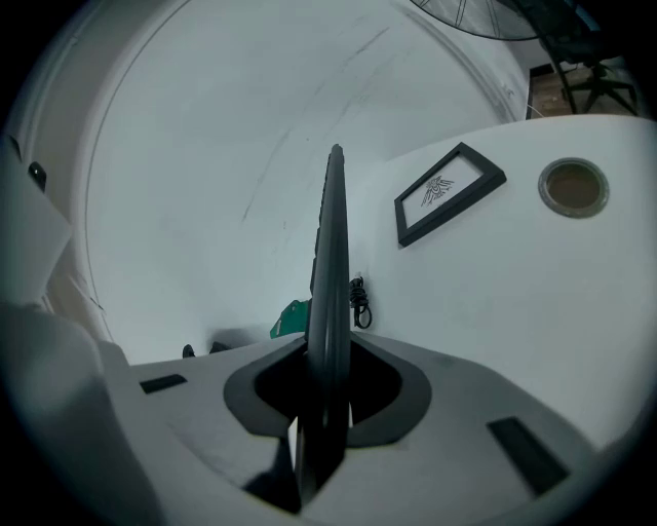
how far away is the point at <299, 258> from the camera in this shot
Answer in millimeters. A rough figure will do.
530 mm
how far away is the point at <231, 246> from the camera in this shot
Answer in millimeters. A rough figure will do.
477 mm
how far away is the point at <204, 172> from the camera in this shot
Answer in millimeters. A rough figure will do.
373 mm
